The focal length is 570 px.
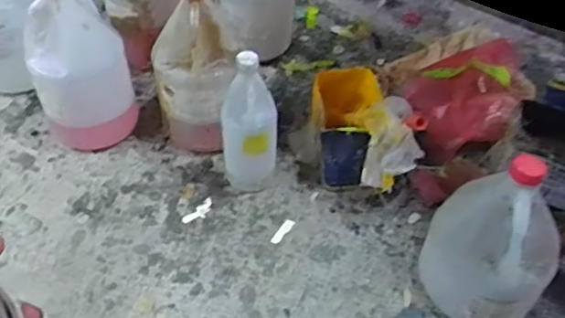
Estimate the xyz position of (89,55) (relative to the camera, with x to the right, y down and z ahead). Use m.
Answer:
(-0.301, -0.162, 0.890)

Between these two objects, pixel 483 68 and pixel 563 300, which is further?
pixel 483 68

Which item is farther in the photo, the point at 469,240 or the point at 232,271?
the point at 232,271

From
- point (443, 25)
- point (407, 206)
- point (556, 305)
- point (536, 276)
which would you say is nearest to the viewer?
point (536, 276)

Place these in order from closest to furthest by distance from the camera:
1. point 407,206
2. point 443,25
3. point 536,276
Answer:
point 536,276 → point 407,206 → point 443,25

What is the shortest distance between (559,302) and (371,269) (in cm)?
27.0

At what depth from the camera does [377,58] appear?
119.1cm

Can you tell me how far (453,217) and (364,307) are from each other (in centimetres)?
17.9

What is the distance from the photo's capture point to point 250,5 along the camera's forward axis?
1063 mm

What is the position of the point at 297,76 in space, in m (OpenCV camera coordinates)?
(0.031, -0.168, 1.161)

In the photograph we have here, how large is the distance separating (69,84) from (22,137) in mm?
192

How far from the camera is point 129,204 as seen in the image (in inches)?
36.56

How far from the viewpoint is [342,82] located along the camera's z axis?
1.000 metres

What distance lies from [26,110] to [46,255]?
0.338 metres

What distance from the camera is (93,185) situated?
3.123ft

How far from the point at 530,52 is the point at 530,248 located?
641 millimetres

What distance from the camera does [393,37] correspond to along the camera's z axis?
1.239m

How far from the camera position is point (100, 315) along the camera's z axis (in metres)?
0.794

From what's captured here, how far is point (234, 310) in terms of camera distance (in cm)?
80.2

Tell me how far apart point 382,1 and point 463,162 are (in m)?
0.520

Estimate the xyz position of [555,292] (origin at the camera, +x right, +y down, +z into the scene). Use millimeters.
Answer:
(400, 196, 837)

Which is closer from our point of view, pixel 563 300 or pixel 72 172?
pixel 563 300

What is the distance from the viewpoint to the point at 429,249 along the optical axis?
2.649ft
